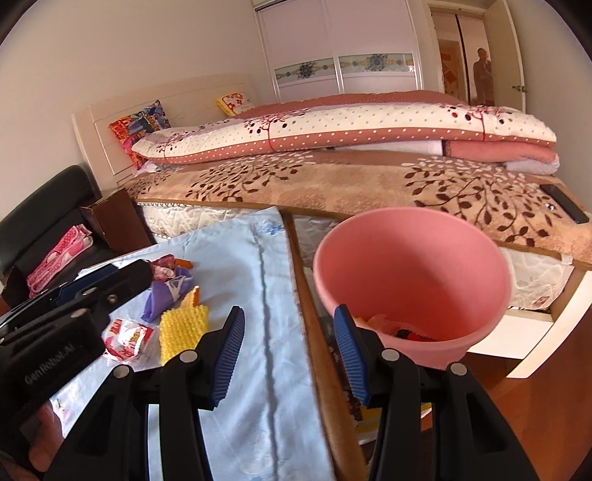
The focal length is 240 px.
Looking through the camera, the light blue cloth at (247, 275) is about thirty centimetres away.
In the real scene, the light blue cloth at (247, 275) and the purple wrapper at (164, 297) are separated by eleven centimetres, point to point.
The camera is separated from the surface at (296, 147) by sixty-eight centimetres.
Relative to the purple wrapper at (164, 297), the pink bucket at (408, 268) is further back by eight centimetres.
From the surface at (289, 359) to the pink bucket at (408, 268) it is twenty-five centimetres.
